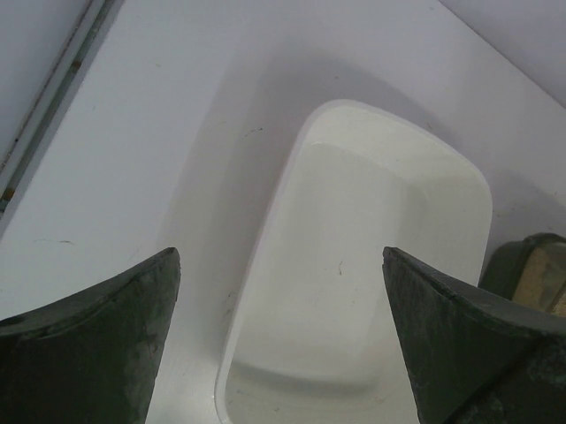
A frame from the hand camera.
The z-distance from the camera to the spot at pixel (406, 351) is 0.122 meters.
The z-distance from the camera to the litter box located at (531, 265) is 0.462 meters.
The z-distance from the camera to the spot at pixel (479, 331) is 0.074 meters.
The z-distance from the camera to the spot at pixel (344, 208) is 0.431 meters.
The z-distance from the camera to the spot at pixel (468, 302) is 0.084 meters.
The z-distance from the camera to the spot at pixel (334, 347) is 0.430 meters.
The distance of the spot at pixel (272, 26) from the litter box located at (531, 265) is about 0.456 meters.
